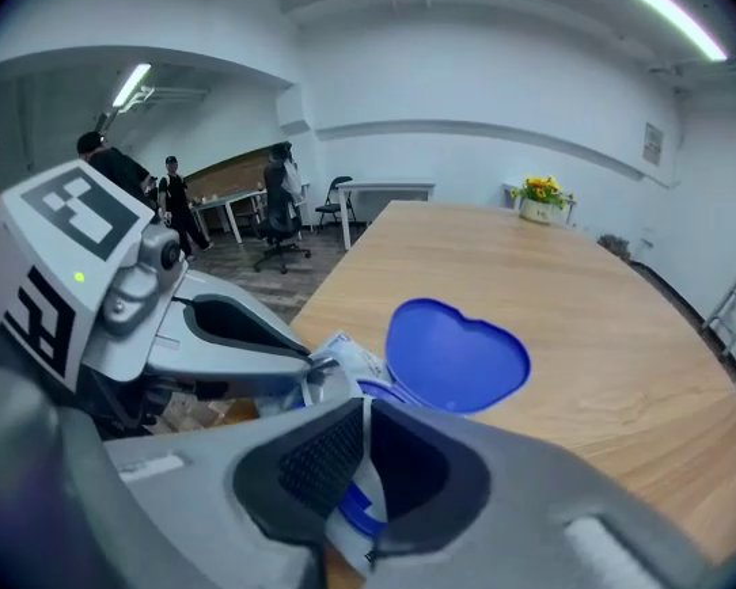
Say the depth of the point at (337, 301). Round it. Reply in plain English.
I'd estimate 27 centimetres.
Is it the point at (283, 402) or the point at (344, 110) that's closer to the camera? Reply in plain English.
The point at (283, 402), I think.
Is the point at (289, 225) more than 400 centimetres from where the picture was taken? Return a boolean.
False
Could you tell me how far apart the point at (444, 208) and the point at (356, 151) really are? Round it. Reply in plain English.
roughly 238 centimetres
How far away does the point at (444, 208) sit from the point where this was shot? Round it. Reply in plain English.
Its depth is about 76 centimetres.
